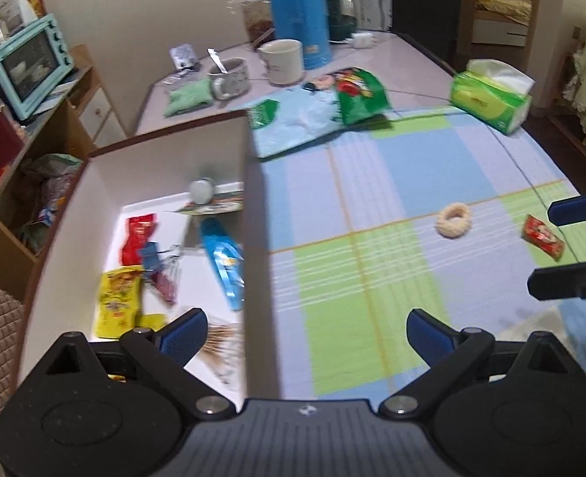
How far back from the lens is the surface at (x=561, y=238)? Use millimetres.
About 325 millimetres.

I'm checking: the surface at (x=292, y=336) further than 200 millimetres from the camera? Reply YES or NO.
YES.

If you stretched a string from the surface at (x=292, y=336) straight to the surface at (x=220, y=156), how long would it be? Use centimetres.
Straight line: 25.3 centimetres.

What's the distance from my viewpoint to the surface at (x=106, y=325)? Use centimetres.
The surface at (x=106, y=325) sits about 34.0 centimetres away.

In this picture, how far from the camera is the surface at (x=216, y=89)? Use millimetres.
That's 583 millimetres.

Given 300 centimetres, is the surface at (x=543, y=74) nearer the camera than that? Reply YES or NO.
YES.

